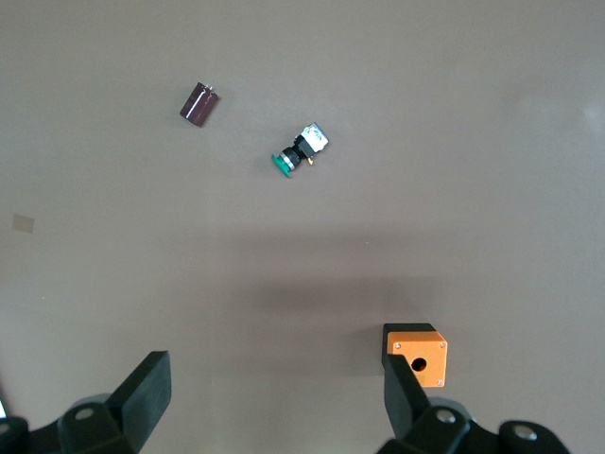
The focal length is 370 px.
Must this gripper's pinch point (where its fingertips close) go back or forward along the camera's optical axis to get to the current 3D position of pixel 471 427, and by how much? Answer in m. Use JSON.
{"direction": "back", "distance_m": 0.061}

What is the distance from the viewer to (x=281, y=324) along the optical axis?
0.57 meters

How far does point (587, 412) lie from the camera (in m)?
0.60

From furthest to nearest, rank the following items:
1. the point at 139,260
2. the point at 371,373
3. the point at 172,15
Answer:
the point at 371,373 → the point at 139,260 → the point at 172,15

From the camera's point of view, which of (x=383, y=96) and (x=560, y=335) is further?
(x=560, y=335)

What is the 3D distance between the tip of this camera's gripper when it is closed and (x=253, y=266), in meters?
0.39

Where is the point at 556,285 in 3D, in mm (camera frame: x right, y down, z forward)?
(390, 88, 562)

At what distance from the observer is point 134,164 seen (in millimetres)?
523

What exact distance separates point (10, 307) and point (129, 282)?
19.0cm

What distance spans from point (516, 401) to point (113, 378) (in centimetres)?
65.3

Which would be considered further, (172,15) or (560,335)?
(560,335)

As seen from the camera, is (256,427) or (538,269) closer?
(538,269)

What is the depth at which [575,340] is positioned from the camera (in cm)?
57.7

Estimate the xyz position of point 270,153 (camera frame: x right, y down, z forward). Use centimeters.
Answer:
(-4.9, -10.7, 52.2)

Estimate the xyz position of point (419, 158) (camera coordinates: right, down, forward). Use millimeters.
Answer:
(165, -101, 526)

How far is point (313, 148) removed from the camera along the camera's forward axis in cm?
49.7

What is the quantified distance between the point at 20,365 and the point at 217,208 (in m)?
0.41

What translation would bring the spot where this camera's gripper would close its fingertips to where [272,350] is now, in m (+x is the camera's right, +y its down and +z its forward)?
(-0.040, 0.131, 0.409)

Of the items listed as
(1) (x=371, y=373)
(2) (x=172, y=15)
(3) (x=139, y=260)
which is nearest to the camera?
(2) (x=172, y=15)

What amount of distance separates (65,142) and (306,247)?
37.6cm

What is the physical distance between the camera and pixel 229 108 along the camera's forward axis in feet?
1.68

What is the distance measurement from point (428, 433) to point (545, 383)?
0.64 m

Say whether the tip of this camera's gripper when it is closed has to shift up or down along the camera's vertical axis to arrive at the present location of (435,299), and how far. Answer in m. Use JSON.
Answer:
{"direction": "down", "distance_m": 0.050}

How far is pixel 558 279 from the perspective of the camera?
560 mm

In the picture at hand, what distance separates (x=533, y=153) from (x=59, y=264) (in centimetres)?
72.1

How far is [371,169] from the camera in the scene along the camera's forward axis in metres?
0.53

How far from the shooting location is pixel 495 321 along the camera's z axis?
1.870 feet
